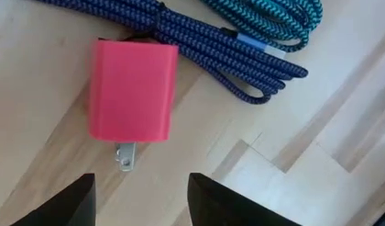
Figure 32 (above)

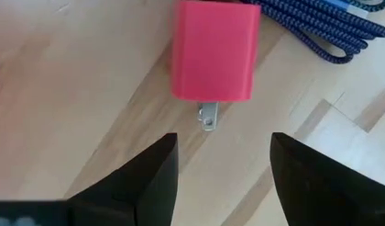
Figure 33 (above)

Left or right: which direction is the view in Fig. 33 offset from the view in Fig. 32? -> Left.
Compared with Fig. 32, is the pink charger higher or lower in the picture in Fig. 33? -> Higher.
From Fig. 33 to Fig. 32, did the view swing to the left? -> No.
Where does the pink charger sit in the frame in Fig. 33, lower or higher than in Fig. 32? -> Higher.
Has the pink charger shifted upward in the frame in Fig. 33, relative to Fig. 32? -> Yes.
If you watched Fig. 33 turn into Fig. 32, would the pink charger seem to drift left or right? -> Left.
